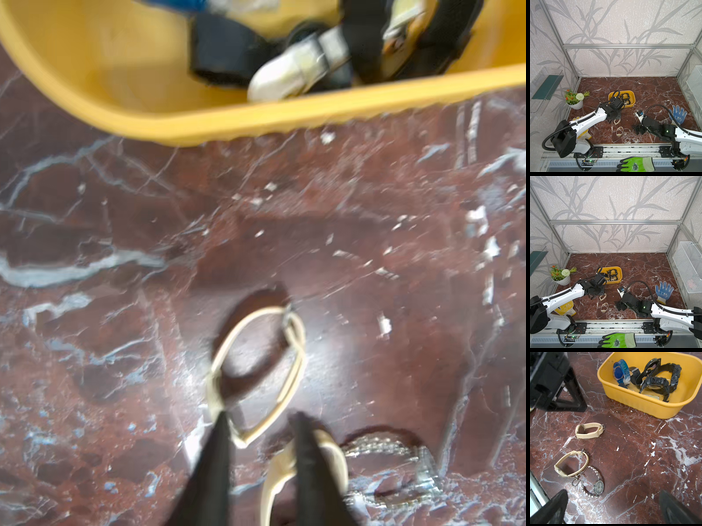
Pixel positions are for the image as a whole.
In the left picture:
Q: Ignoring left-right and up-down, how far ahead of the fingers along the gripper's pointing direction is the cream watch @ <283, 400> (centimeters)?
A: I'd say 6.4 centimeters.
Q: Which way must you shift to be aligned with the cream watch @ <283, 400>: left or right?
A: Pretty sure it's right.
